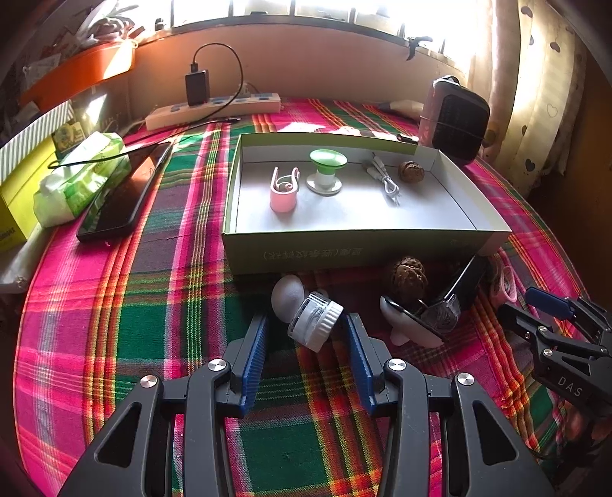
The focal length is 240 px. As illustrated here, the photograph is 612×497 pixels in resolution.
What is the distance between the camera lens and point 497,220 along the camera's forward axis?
16.9 cm

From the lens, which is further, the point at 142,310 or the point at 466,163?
the point at 466,163

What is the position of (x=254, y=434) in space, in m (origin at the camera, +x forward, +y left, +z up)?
(0.089, 0.025, -0.085)

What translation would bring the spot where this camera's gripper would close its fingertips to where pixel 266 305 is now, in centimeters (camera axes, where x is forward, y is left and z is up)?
(0.4, 2.2, 0.8)

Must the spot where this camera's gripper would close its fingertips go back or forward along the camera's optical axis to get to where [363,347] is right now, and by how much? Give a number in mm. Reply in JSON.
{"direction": "back", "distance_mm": 40}

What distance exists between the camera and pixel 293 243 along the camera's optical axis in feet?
0.42

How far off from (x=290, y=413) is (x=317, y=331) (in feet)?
0.15

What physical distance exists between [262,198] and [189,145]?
0.565 ft

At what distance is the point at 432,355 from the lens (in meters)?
0.12

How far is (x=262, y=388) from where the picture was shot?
0.10 metres

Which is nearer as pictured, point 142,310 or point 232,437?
point 232,437

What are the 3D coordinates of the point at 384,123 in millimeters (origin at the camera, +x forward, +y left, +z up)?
(394, -157, 271)

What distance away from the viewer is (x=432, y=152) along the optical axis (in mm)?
242

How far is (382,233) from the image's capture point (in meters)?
0.13

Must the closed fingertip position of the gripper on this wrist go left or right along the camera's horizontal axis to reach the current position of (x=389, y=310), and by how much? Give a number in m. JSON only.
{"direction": "right", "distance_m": 0.042}

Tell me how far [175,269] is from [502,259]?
29.6 cm

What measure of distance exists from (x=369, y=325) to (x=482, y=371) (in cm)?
9.1

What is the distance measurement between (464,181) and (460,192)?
1.5cm

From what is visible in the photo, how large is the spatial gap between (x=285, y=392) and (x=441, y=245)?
14.0 centimetres

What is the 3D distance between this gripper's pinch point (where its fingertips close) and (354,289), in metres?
0.04

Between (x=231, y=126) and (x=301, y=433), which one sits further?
(x=231, y=126)

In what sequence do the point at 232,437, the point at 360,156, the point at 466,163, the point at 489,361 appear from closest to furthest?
the point at 232,437, the point at 489,361, the point at 360,156, the point at 466,163

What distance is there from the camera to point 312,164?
23.5cm

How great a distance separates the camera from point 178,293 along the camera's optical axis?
13.3 cm

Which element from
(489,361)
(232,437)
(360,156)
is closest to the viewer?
(232,437)

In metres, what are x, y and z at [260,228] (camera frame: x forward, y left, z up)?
(0.170, 0.033, 0.023)

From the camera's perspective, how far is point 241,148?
0.21 meters
